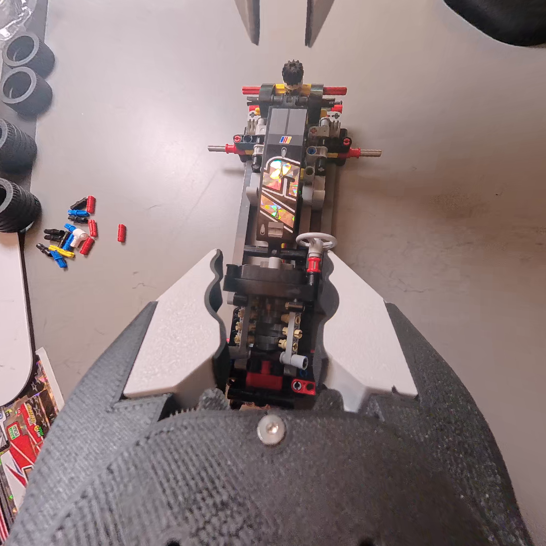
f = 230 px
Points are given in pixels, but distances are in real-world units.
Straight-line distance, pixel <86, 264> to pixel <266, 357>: 7 inches.
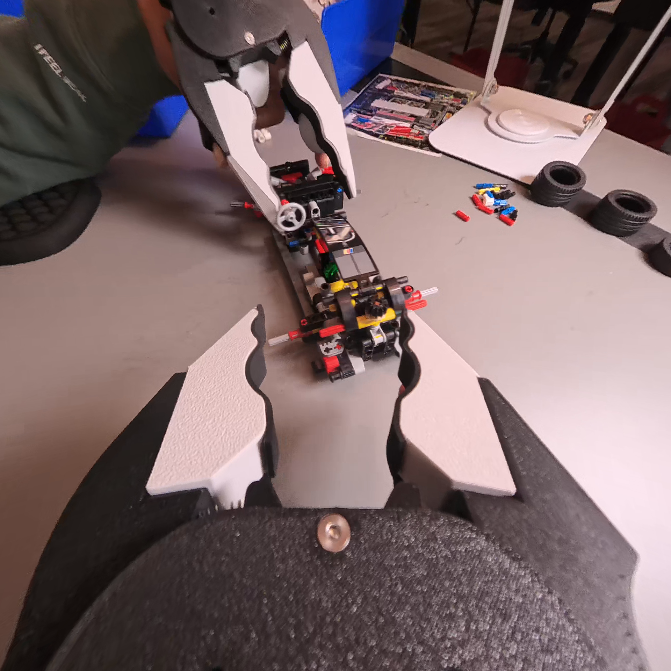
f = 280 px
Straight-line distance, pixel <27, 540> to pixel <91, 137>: 12 inches.
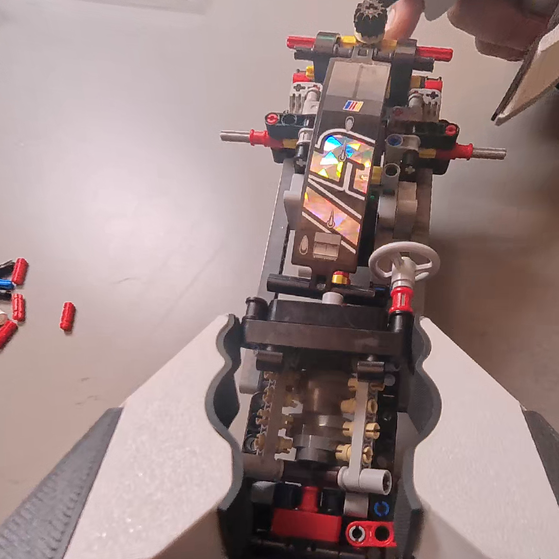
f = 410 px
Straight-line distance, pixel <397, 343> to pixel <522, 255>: 6 inches.
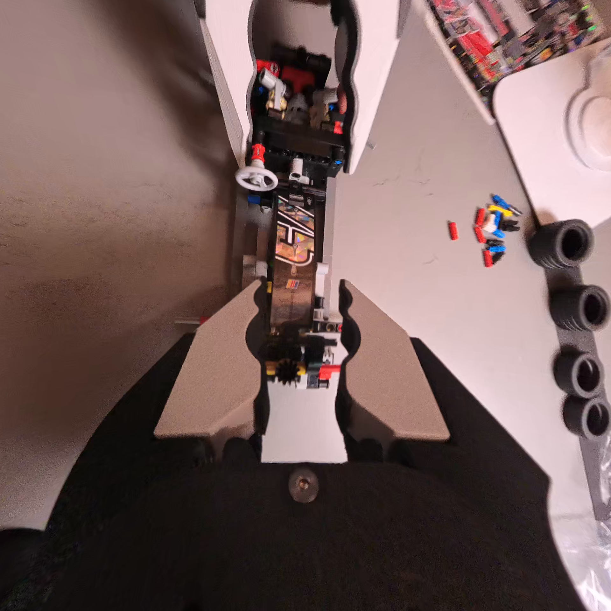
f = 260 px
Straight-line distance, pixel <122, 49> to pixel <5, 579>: 13 inches.
